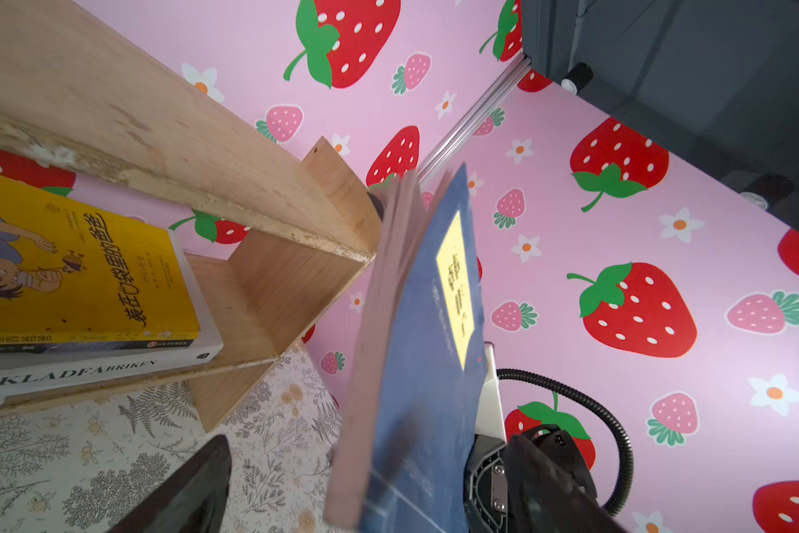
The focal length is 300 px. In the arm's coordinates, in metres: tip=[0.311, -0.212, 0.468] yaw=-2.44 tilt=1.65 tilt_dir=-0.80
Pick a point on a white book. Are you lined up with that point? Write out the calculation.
White book: pixel (94, 369)
Where the gripper would land if it went straight down: (367, 452)
Gap right in the image: about -0.129 m
Gap up in the image: about 0.150 m
Image right, in the arm's axes = (cos(yaw), sin(yaw)) = (cos(-2.44), sin(-2.44)) = (-0.764, -0.645)
Image up, in the arm's axes = (-sin(yaw), cos(yaw)) = (0.645, -0.764)
Move = gap right * image right + gap up * image up = -0.129 * (-0.764, -0.645) + 0.150 * (0.645, -0.764) = (0.195, -0.031) m
New position = tip + move = (0.311, -0.212) + (0.195, -0.031) = (0.506, -0.243) m
Distance to move = sqrt(0.195^2 + (-0.031)^2) = 0.197 m
Lined up (within 0.02 m)? 0.197 >= 0.02, so no
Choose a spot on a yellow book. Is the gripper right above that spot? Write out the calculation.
Yellow book: pixel (72, 268)
Where the gripper would land if it went straight down: (367, 452)
Gap right in the image: about -0.191 m
Gap up in the image: about 0.175 m
Image right, in the arm's axes = (cos(yaw), sin(yaw)) = (cos(-2.44), sin(-2.44)) = (-0.764, -0.645)
Image up, in the arm's axes = (-sin(yaw), cos(yaw)) = (0.645, -0.764)
Move = gap right * image right + gap up * image up = -0.191 * (-0.764, -0.645) + 0.175 * (0.645, -0.764) = (0.259, -0.011) m
New position = tip + move = (0.311, -0.212) + (0.259, -0.011) = (0.570, -0.223) m
Distance to move = sqrt(0.259^2 + (-0.011)^2) = 0.259 m
Lined up (within 0.02 m)? 0.259 >= 0.02, so no
